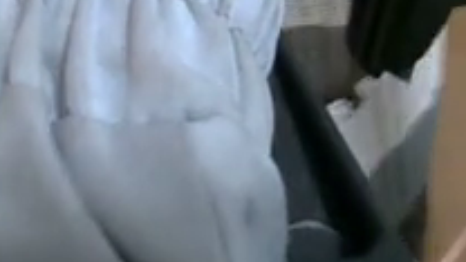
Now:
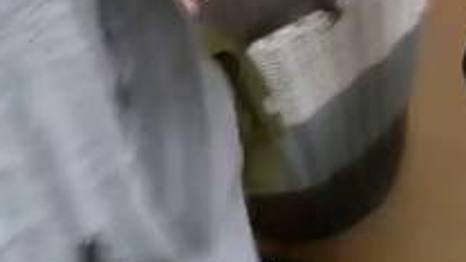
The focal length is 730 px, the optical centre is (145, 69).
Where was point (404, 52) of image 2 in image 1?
[422, 130]
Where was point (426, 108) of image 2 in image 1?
[445, 180]
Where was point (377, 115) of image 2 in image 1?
[399, 197]
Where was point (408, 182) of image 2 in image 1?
[436, 259]
